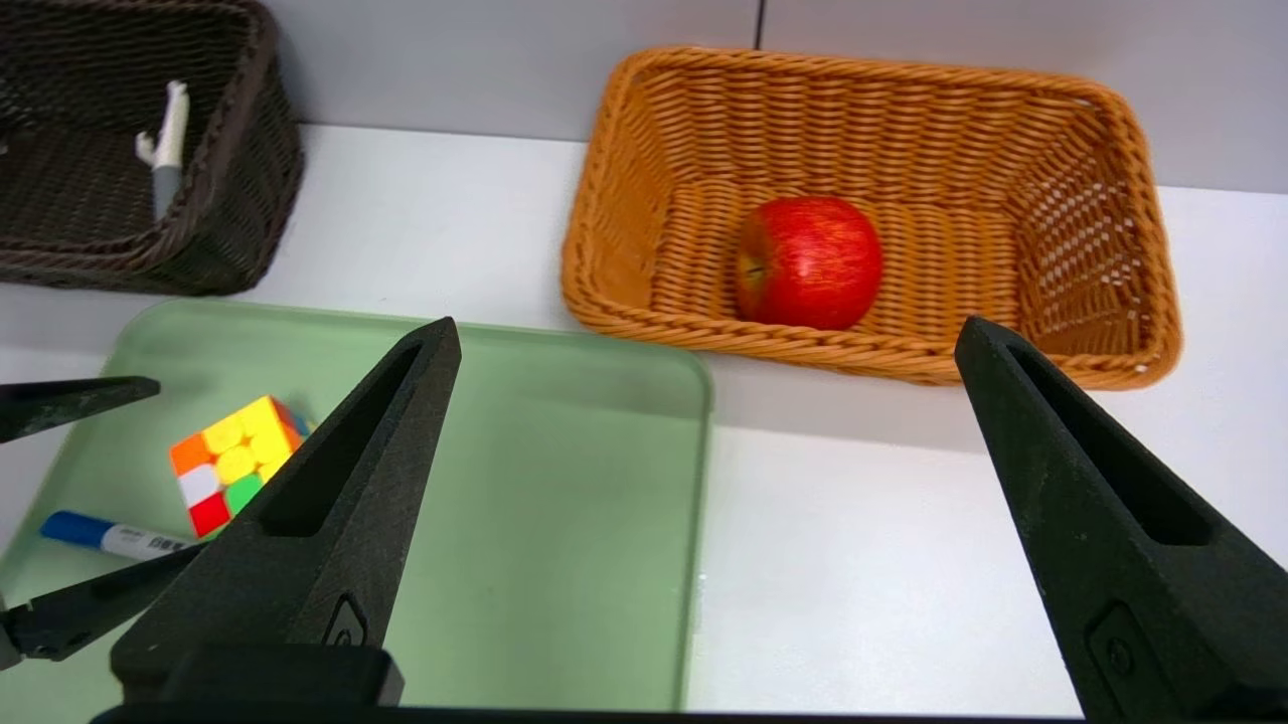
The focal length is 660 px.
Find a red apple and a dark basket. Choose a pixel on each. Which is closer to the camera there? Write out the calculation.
Red apple: at (808, 261), depth ≈ 32.6 cm
Dark basket: at (232, 200), depth ≈ 38.6 cm
Depths: 32.6 < 38.6
Answer: red apple
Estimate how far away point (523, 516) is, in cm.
36.5
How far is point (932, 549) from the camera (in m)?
0.348
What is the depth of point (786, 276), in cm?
32.8
